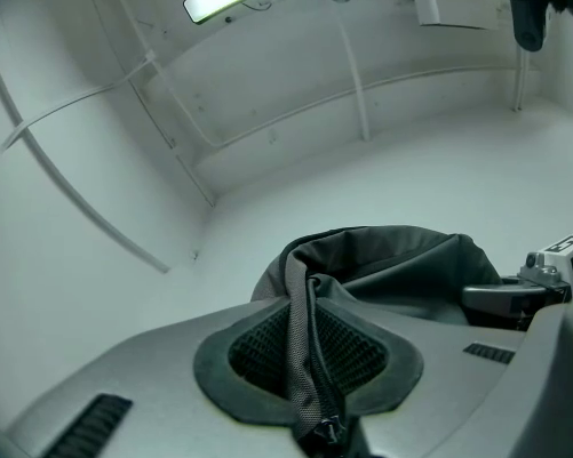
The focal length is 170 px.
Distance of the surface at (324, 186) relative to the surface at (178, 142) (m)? 1.387 m or so.
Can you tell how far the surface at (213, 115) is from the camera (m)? Depth: 1.399 m.
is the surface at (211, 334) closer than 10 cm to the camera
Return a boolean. True
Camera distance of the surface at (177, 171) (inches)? 52.7 in.
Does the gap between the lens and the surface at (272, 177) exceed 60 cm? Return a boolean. True
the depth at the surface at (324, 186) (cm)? Its depth is about 112.9 cm.
